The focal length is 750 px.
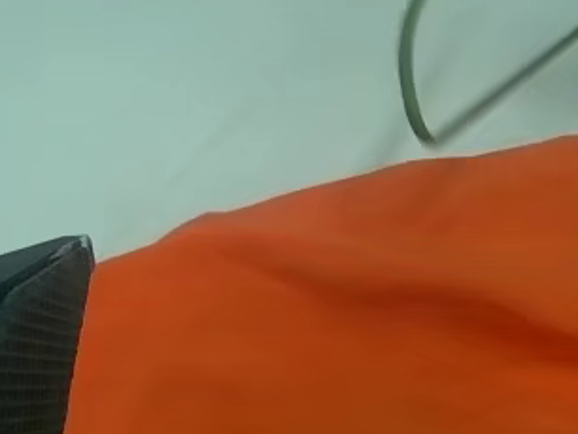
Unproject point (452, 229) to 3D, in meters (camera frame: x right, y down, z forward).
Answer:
(0.060, 0.004, 0.273)

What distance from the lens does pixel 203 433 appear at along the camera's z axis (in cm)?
22.7

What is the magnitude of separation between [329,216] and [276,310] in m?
0.046

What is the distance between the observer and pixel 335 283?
24.9 centimetres

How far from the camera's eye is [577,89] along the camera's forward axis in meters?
0.411

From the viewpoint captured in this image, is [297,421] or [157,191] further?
[157,191]

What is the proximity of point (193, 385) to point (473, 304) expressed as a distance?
9.4 centimetres

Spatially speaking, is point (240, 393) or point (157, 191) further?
point (157, 191)

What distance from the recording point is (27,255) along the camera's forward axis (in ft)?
0.296

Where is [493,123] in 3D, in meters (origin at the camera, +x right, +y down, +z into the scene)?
(0.107, -0.049, 0.388)

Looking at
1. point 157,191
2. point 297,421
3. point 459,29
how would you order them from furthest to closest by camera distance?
point 459,29 → point 157,191 → point 297,421

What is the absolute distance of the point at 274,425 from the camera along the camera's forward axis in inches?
8.93

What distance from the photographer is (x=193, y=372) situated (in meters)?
0.236

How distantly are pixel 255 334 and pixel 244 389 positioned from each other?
0.064 ft

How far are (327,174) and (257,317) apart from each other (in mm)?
125

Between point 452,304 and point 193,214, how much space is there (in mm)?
138

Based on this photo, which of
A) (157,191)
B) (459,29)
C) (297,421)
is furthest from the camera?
(459,29)

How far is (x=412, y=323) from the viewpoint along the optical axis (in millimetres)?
245

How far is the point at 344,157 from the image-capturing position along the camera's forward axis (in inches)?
14.51

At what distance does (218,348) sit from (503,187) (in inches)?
4.97

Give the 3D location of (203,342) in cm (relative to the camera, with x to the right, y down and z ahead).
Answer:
(-2.7, 4.0, 24.1)

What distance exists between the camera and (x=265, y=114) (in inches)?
15.68
